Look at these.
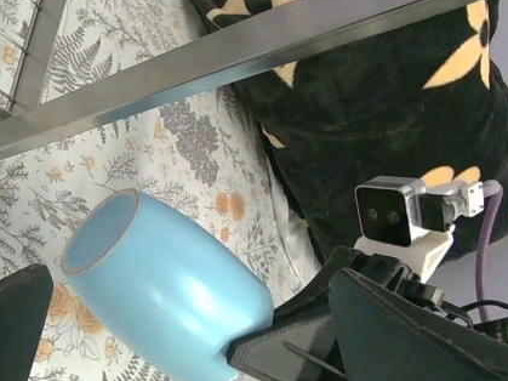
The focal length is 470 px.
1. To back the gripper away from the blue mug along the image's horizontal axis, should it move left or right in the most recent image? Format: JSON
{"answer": "right"}
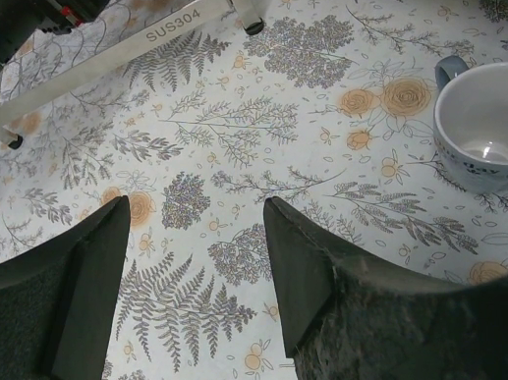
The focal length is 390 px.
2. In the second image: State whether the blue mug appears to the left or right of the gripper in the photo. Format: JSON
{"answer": "right"}
